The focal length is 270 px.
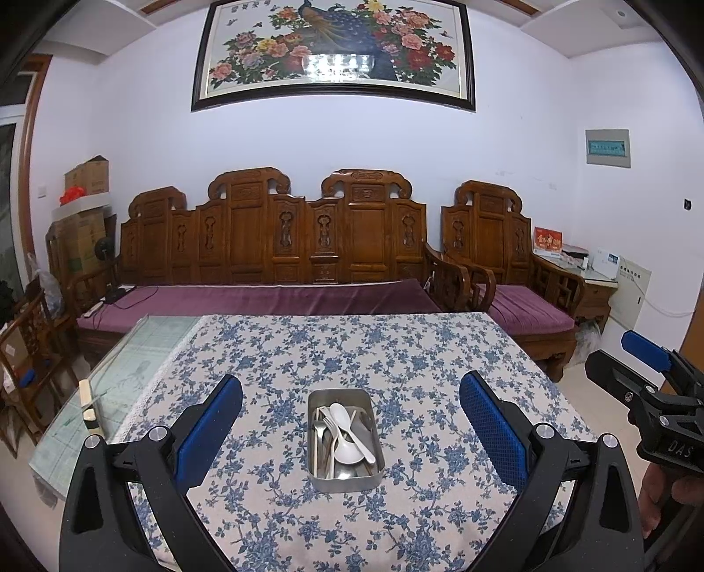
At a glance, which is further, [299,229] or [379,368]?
[299,229]

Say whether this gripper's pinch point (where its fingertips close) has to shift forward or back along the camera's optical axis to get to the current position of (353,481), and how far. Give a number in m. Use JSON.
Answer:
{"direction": "forward", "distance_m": 0.219}

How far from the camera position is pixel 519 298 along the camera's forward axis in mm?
1334

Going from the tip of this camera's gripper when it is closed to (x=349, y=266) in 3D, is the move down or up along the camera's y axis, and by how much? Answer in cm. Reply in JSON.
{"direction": "up", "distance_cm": 22.4}

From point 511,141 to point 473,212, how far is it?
2.107ft

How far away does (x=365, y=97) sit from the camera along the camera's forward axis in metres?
1.278

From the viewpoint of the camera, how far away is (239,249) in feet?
4.879

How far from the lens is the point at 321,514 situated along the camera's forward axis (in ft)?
1.062

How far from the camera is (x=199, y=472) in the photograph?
0.068 m

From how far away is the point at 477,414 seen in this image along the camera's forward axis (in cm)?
9.3

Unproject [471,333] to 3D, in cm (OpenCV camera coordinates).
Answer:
(40.3, 11.3, 84.0)

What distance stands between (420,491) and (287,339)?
1.864ft

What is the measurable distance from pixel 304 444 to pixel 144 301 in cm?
139.9

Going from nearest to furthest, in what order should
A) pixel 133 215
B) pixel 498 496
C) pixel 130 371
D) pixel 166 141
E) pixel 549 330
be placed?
pixel 498 496 < pixel 130 371 < pixel 549 330 < pixel 166 141 < pixel 133 215

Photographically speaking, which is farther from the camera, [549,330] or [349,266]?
[349,266]

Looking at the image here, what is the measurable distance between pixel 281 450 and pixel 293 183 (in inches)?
55.87

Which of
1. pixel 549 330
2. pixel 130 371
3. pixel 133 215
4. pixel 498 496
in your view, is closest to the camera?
pixel 498 496

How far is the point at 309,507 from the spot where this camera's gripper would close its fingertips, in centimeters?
36.5

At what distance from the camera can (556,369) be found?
1221 millimetres

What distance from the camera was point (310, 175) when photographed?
144.9 centimetres

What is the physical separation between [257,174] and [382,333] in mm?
1201

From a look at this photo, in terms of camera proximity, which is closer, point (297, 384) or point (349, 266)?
point (297, 384)

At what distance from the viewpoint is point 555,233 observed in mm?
1527

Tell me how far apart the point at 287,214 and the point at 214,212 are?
1.549 feet

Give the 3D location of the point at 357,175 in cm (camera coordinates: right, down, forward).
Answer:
(3.1, -71.2, 144.5)

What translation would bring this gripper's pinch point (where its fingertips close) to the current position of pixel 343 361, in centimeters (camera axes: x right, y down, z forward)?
(-2.0, 12.9, 57.6)

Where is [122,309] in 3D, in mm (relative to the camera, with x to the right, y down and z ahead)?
(-1296, 54, 1124)
